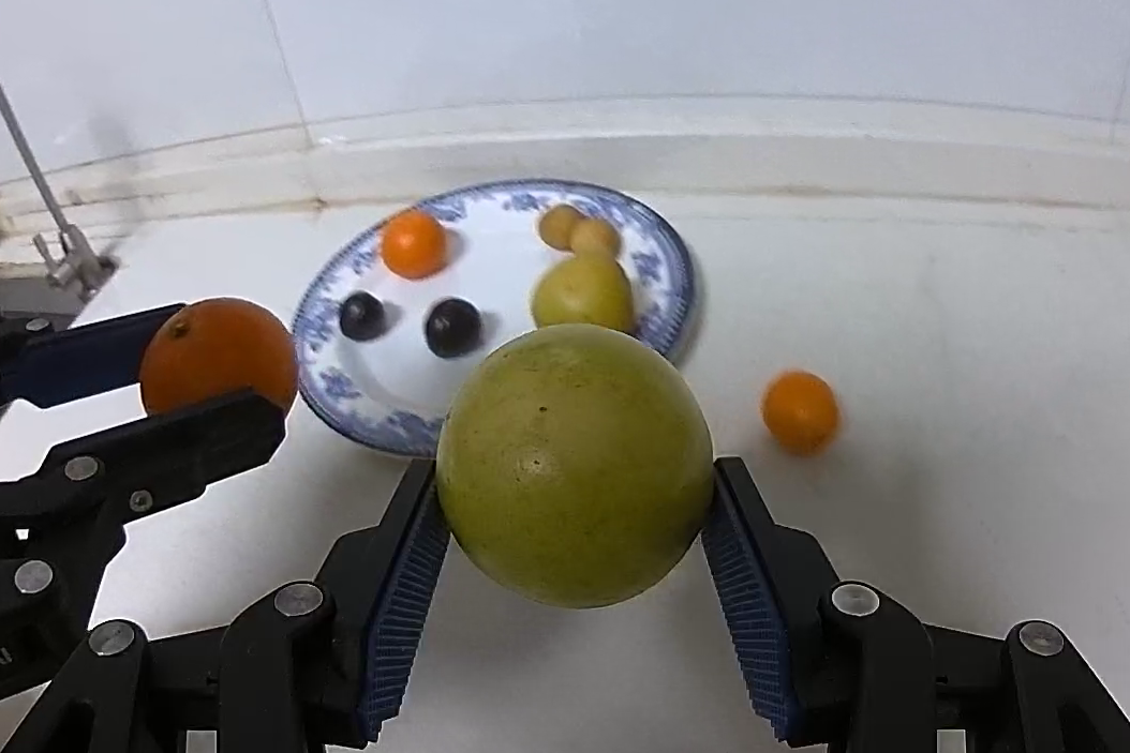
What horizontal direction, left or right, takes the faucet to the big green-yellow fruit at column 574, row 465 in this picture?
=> Right.
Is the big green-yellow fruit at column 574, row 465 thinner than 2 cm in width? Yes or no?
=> No.
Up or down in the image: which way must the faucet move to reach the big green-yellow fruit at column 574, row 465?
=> Down.
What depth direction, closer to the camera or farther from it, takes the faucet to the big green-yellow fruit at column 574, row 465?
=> Closer.
